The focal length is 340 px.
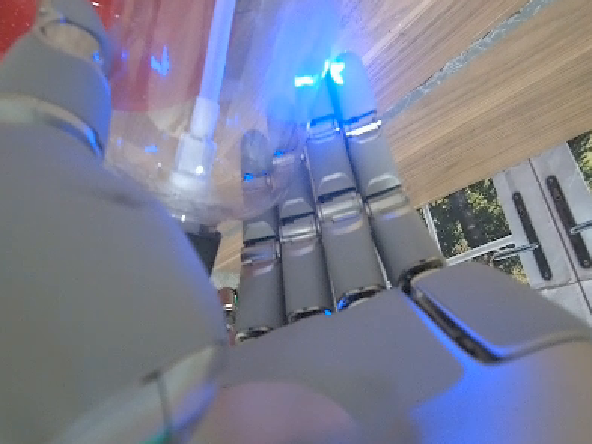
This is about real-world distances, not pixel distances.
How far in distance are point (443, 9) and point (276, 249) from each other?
0.255 m

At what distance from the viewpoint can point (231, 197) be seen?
120mm

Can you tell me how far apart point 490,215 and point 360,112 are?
0.484 meters

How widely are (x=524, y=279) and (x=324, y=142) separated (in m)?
0.476

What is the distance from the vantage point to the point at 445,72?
1.097ft

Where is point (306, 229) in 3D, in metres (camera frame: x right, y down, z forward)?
(0.004, 0.003, 0.120)

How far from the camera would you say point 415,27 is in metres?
0.287

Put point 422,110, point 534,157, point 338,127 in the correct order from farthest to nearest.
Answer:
point 534,157 → point 422,110 → point 338,127

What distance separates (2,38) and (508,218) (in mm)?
586

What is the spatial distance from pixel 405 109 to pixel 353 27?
125 mm

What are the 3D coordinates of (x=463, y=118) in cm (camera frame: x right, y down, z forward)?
(19.5, -11.1, 40.0)

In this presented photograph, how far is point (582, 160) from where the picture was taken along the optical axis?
17.64 inches

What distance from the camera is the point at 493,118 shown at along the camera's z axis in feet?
1.331

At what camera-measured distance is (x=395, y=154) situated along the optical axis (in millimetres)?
454

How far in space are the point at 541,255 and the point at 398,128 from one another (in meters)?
0.267

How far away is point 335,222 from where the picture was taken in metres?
0.113

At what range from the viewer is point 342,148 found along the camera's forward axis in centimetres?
12.8

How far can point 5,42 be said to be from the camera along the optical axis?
0.214 meters

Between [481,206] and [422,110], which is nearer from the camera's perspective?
[422,110]

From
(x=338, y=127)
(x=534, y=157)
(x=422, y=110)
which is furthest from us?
(x=534, y=157)

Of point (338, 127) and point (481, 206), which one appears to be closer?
point (338, 127)

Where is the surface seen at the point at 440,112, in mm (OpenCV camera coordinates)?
(163, -113, 387)
